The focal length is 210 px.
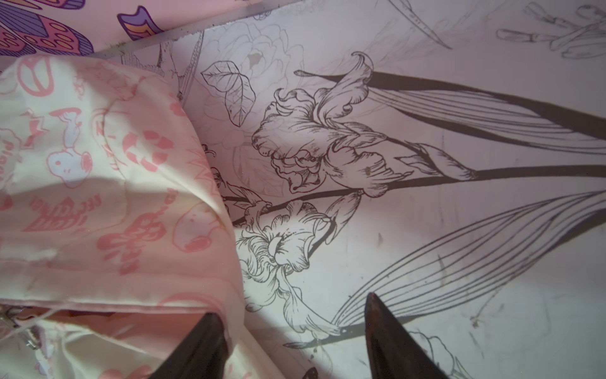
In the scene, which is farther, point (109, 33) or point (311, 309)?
point (109, 33)

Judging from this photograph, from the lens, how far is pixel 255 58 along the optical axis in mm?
175

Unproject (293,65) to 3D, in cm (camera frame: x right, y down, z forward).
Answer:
(-0.4, -8.6, 16.3)

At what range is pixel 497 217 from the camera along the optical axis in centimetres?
11.4

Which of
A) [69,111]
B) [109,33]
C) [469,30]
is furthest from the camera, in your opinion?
[109,33]

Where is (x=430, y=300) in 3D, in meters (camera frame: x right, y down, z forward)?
(0.075, 0.061, 0.121)

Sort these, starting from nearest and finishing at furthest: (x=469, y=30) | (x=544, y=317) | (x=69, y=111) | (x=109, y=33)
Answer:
(x=544, y=317) → (x=469, y=30) → (x=69, y=111) → (x=109, y=33)

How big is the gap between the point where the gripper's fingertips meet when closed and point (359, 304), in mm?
56

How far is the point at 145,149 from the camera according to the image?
13.5 cm

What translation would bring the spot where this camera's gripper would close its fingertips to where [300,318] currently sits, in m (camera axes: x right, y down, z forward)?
(0.001, 0.032, 0.048)

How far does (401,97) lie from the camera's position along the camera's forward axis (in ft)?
0.443

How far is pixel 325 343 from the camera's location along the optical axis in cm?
13.7

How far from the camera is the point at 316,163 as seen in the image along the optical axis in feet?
0.490

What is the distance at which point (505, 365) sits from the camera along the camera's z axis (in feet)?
0.354

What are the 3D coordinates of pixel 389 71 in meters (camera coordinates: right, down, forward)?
(0.060, -0.070, 0.139)

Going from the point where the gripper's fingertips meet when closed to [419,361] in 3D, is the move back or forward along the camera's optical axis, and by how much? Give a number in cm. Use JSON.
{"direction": "back", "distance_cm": 3.4}

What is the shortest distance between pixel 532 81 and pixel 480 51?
3.0 cm

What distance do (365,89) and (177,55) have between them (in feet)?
0.595

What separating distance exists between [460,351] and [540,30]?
167mm

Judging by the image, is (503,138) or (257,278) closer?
(503,138)

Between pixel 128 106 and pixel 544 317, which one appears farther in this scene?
pixel 128 106

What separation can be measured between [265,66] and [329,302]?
17.0 centimetres

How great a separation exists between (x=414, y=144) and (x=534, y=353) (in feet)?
0.372

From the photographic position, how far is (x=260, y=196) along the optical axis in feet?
0.530

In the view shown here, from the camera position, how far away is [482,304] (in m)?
0.113

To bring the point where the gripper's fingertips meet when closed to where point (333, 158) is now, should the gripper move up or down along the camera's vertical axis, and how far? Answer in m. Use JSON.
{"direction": "up", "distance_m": 0.069}

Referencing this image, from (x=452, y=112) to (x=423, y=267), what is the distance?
86 millimetres
